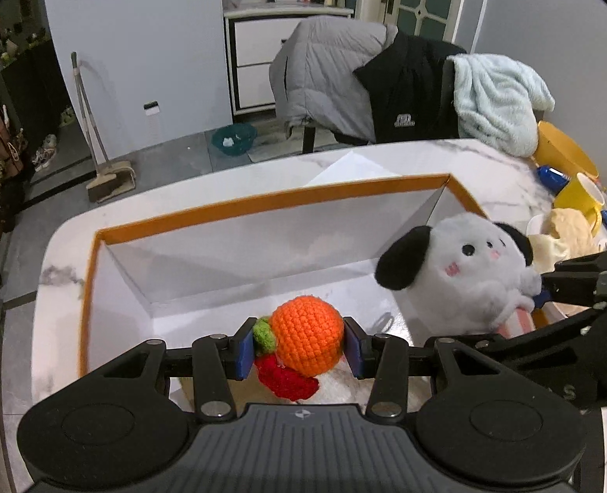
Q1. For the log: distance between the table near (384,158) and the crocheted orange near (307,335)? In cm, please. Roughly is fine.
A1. 37 centimetres

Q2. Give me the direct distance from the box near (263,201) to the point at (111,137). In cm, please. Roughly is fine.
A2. 172 centimetres

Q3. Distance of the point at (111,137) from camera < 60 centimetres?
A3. No

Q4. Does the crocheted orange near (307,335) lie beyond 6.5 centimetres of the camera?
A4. Yes

